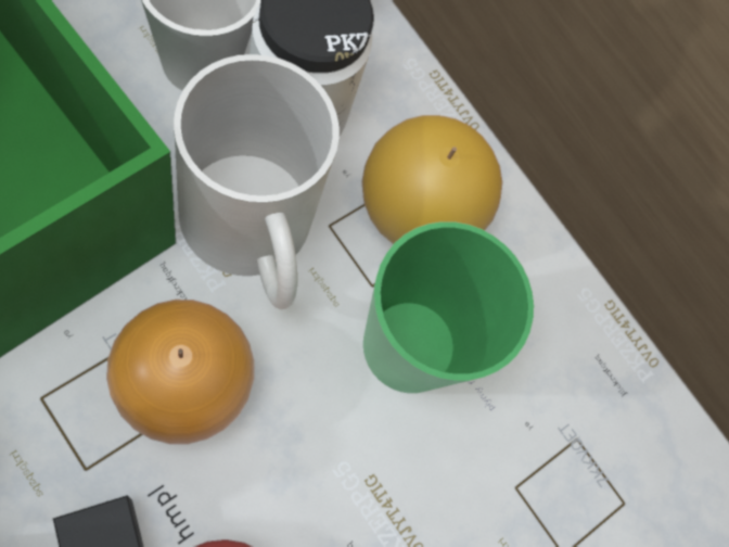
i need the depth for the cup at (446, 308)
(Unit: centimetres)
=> 50.4
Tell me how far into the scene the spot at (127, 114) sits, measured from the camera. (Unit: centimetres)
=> 39.3
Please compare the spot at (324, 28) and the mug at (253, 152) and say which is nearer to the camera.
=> spot at (324, 28)
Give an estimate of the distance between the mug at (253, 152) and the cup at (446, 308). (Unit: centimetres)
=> 14.7
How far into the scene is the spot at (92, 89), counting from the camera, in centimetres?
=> 41.6
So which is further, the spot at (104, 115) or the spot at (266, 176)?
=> spot at (266, 176)
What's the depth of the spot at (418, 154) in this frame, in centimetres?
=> 46.8
